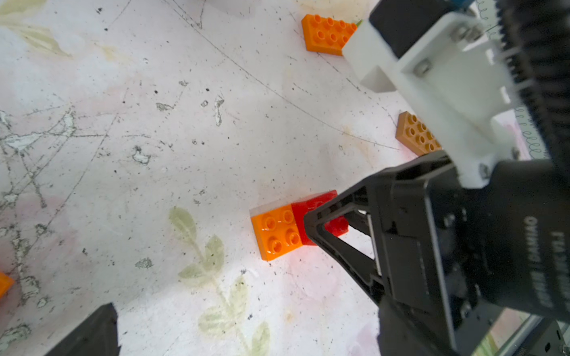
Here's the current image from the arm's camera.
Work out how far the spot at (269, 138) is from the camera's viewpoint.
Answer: The spot at (269, 138) sits about 22.7 cm away.
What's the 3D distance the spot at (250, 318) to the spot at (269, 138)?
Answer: Close to 12.9 cm.
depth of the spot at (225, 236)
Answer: Close to 19.3 cm.
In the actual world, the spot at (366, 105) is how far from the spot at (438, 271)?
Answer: ~22.3 cm
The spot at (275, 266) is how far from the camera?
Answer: It's 21.1 cm away.
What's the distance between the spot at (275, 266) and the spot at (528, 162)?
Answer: That's roughly 15.4 cm.
